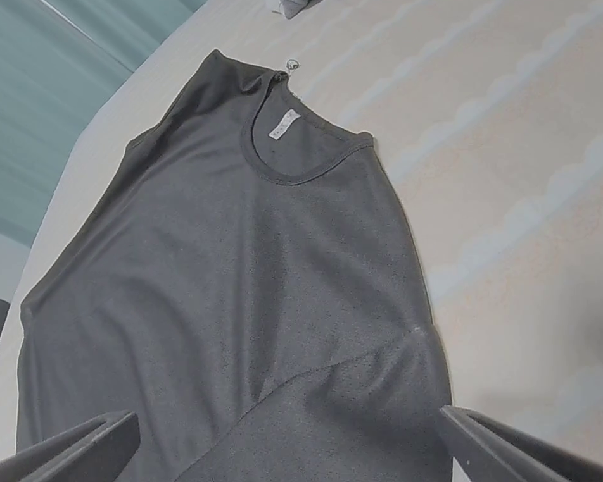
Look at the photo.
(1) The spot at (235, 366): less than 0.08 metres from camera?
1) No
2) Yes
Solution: 1
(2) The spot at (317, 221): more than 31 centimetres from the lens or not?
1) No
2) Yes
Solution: 1
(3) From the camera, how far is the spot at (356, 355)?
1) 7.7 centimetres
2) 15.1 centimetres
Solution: 2
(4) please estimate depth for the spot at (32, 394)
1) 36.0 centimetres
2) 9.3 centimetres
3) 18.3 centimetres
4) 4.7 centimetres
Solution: 1
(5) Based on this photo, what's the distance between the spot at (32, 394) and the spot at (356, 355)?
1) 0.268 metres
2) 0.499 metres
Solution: 2
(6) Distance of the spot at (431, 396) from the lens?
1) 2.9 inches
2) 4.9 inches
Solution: 2
